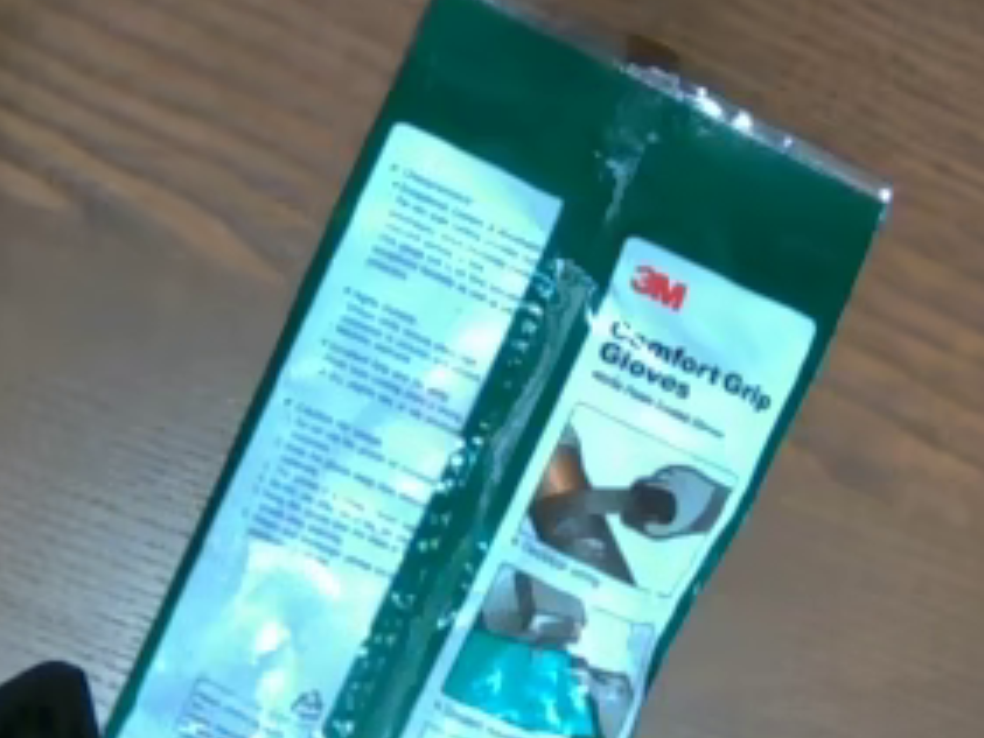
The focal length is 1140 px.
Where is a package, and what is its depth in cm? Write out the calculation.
Pixel: (576, 292)
Opposite edges: (237, 450), (663, 645)
Apparent size = sqrt((663 - 237)^2 + (645 - 450)^2) = 469 px
Actual size: about 12.7 cm
Distance = focal length * actual size / apparent size = 1140 * 12.7 / 469 = 30.9 cm
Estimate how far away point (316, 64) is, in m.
0.312
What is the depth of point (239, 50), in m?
0.310
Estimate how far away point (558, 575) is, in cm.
30.5
